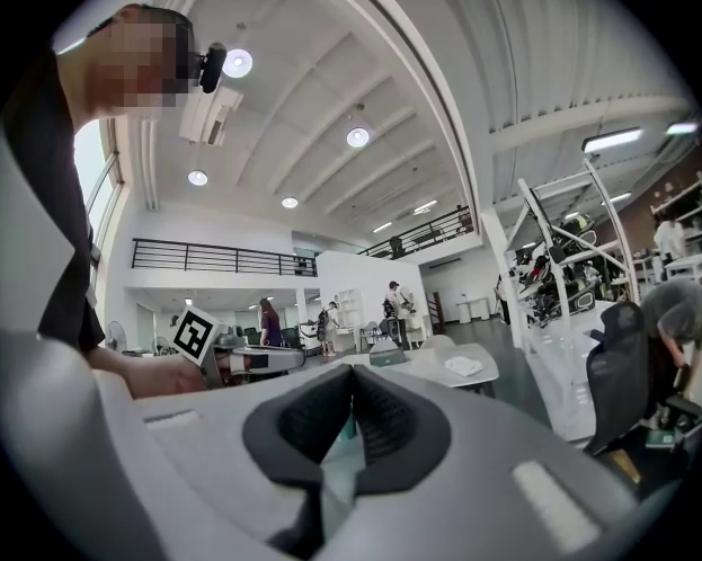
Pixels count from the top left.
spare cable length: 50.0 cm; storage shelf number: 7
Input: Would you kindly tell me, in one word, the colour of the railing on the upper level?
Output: Black
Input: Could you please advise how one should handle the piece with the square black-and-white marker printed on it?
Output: Hold it by its edges or underside so that the printed marker stays clean and uncovered.
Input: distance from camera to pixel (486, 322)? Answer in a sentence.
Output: In camera coordinates, pixel (486, 322) has a depth of 4.61 m.
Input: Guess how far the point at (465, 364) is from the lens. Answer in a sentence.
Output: Seen from the camera, the point at (465, 364) lies at a depth of 0.71 m.
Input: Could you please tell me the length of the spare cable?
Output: It is 50.0 cm.
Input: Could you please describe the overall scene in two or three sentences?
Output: This is a wide fisheye view of a large, bright indoor workspace with a high ceiling and a railed upper level. Several people are standing or working around the room, and one person is close to the camera on the left with their face blurred. A gripper with dark fingers fills the lower part of the view.
